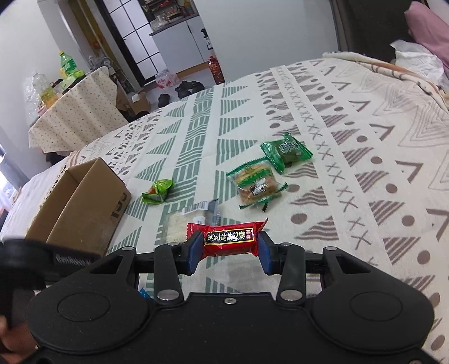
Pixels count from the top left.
Q: Could you tell me the width of the bright green packet located at (158, 190)?
A: 0.033 meters
Q: How far would I have to move to get from the side table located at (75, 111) to the red snack packet located at (229, 238) in a straight line?
A: 1.003 meters
Q: Out of the red snack packet located at (229, 238) and the side table, which is closer in?
A: the red snack packet
